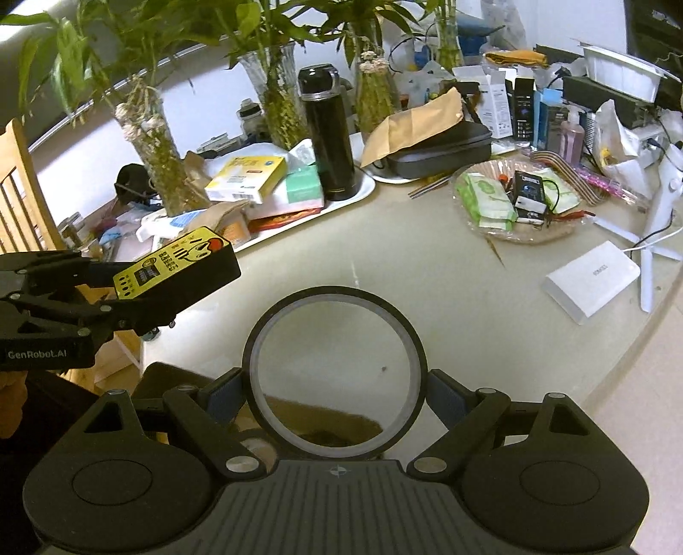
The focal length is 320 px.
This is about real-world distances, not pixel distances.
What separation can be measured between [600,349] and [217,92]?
1201mm

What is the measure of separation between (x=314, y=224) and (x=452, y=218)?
0.727 feet

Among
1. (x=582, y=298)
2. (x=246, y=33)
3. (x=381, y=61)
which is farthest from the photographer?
(x=381, y=61)

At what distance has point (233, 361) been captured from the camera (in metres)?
0.361

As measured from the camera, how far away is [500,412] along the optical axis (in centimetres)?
7.6

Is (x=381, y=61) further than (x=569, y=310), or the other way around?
(x=381, y=61)

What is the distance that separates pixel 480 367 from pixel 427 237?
0.217 m

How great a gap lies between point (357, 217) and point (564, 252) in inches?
12.95

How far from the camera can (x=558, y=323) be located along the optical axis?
303 millimetres

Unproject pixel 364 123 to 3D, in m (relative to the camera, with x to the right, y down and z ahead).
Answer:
(0.061, -0.402, 0.664)

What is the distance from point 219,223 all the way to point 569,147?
0.681 meters

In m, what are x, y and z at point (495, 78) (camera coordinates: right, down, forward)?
(0.340, -0.470, 0.508)

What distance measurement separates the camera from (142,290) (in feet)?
0.560

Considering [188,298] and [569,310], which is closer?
[188,298]

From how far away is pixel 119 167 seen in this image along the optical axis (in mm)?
877

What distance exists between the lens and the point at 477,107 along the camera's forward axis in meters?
0.588

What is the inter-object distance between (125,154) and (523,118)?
121.3 centimetres

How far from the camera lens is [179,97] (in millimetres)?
833

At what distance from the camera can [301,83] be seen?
406 mm

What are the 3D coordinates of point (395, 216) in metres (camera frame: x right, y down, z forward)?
(0.090, -0.127, 0.492)

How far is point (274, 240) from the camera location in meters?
0.509

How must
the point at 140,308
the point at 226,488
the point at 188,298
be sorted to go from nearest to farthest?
the point at 226,488
the point at 140,308
the point at 188,298

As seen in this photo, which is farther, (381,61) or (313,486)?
(381,61)
